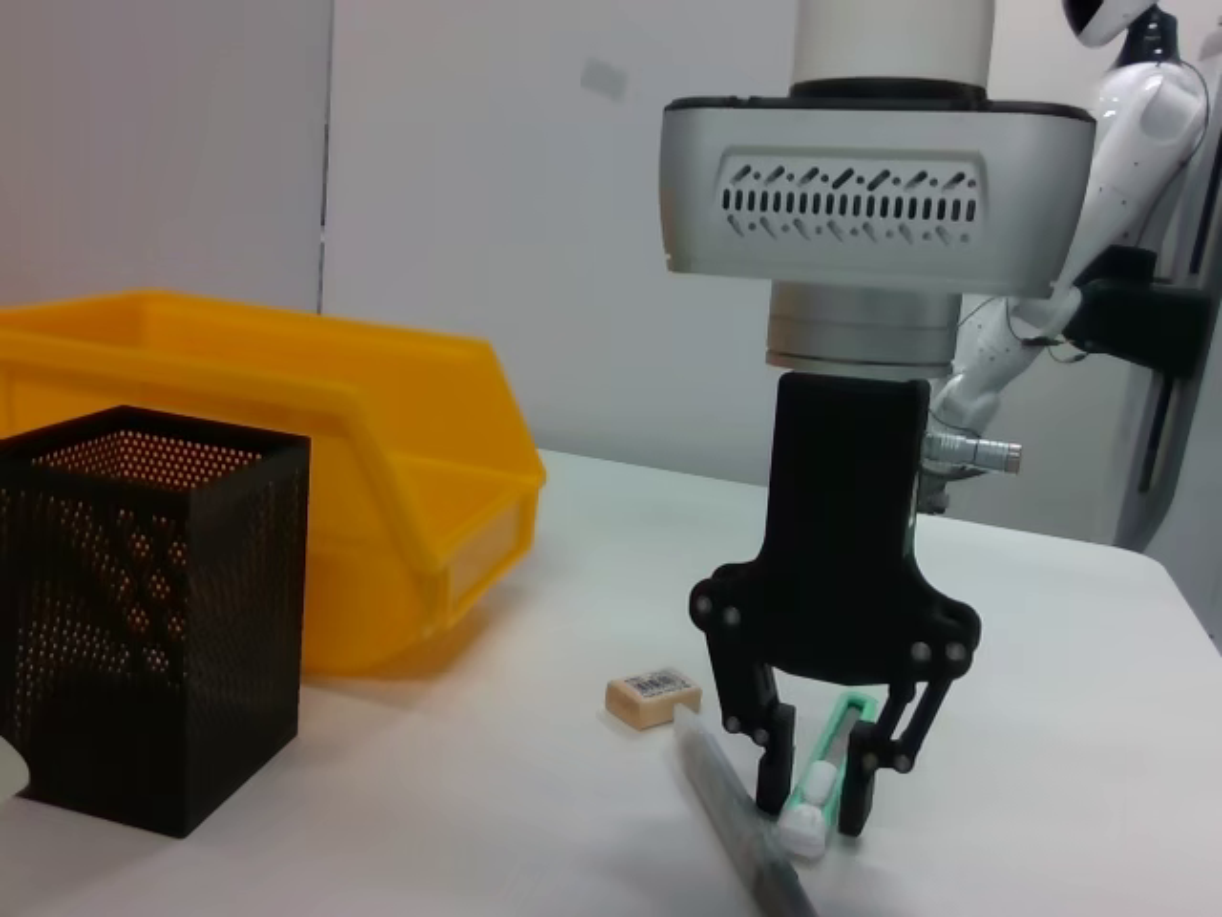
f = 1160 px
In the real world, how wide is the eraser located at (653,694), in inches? about 0.8 inches
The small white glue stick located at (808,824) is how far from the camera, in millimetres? about 374 millimetres
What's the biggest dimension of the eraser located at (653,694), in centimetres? about 3.9 centimetres
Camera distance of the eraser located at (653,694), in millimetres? about 451 millimetres
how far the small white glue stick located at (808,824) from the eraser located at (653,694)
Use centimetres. about 9.3 centimetres
